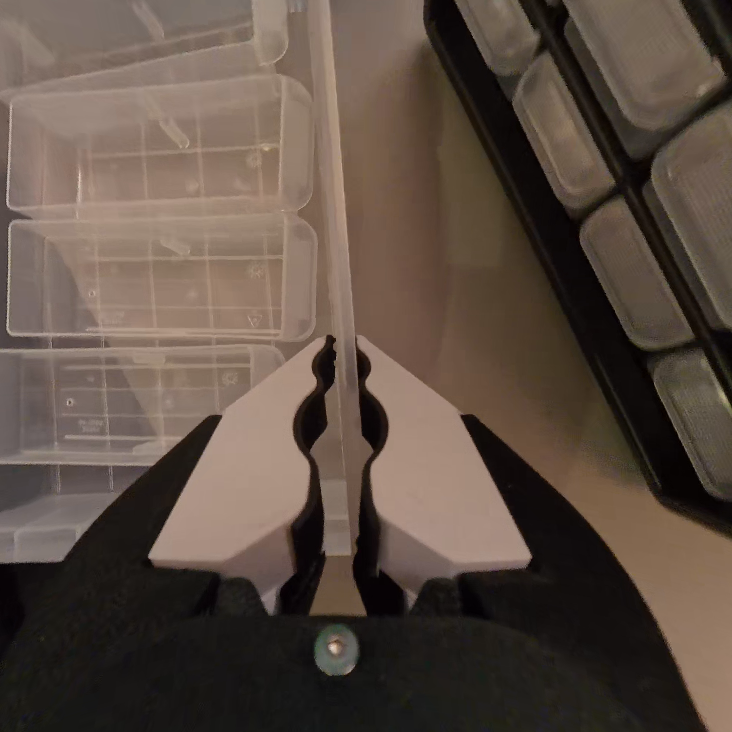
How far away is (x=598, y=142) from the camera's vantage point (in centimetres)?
14.0

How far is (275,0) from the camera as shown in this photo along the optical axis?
0.201m

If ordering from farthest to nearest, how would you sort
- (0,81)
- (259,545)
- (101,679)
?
1. (0,81)
2. (259,545)
3. (101,679)

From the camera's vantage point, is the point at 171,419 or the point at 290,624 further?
the point at 171,419

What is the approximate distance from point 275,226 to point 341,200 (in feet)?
0.307

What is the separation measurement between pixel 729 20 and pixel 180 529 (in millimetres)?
151

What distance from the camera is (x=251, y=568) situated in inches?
2.48

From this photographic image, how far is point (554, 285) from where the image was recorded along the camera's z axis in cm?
19.2

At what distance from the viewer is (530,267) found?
0.675 feet

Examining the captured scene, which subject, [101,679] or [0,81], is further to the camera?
[0,81]

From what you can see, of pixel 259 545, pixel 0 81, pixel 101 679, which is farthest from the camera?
pixel 0 81

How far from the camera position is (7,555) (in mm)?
169

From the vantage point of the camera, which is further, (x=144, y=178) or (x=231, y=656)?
(x=144, y=178)

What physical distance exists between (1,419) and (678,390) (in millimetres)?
307

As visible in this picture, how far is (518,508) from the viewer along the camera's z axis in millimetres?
73

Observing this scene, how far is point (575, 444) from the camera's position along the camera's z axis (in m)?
0.200

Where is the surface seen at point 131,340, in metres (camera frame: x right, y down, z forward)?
(-0.135, -0.014, 0.217)

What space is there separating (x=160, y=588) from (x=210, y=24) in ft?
0.893

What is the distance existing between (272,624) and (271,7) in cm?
26.5

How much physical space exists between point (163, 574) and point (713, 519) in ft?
0.610

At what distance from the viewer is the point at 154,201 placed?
0.208 meters

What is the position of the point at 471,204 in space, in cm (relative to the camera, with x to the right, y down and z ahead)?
(5.4, -8.3, 21.0)

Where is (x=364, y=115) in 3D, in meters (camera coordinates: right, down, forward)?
(-0.002, -0.135, 0.217)
